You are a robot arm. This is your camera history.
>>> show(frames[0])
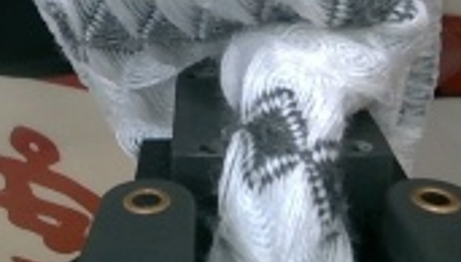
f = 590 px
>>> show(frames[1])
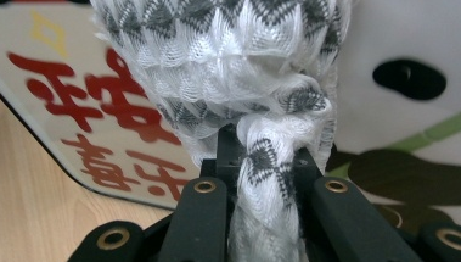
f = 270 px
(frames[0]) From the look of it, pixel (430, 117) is 9.7 cm from the camera.
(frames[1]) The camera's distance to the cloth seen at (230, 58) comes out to 6.9 cm.
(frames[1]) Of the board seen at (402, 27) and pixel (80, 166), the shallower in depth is the board seen at (402, 27).
